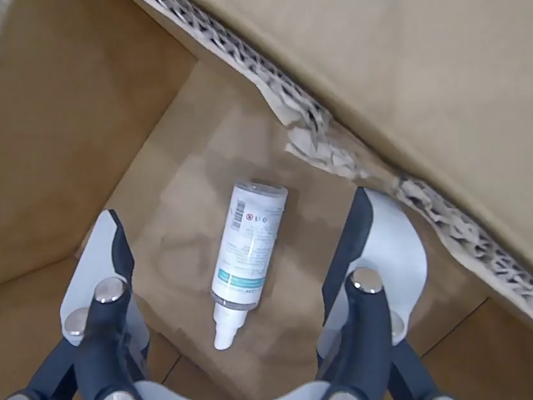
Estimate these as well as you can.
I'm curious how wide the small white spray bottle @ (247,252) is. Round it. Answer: about 4 cm
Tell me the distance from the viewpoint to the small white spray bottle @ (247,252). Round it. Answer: about 22 cm
